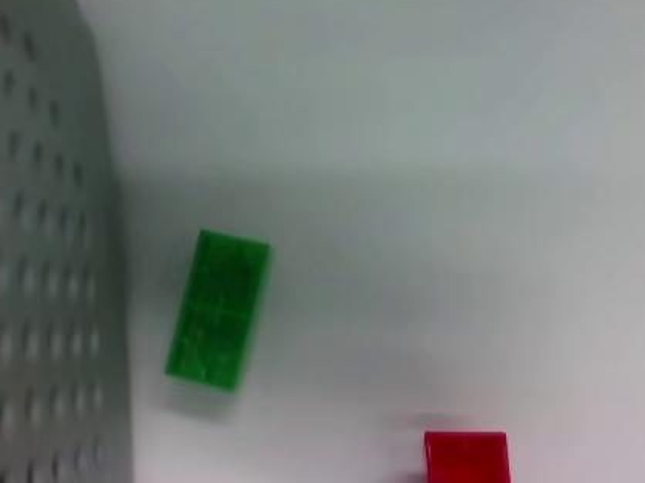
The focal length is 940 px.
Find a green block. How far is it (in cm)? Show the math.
Pixel: (226, 281)
Edges: (201, 383), (237, 237)
Span in the image = √((237 − 201)² + (383 − 237)²) = 150 px
True span ≈ 3.1 cm
Depth = focal length × true span ÷ span in the image = 940 × 3.1 ÷ 150 = 19.4 cm
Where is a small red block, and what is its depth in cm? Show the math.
Pixel: (460, 455)
Edges: (426, 457), (506, 457)
Span in the image = 506 − 426 = 80 px
True span ≈ 1.5 cm
Depth = focal length × true span ÷ span in the image = 940 × 1.5 ÷ 80 = 17.6 cm
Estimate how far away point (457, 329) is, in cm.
20.0
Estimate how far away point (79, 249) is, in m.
0.174
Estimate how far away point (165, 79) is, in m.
0.220
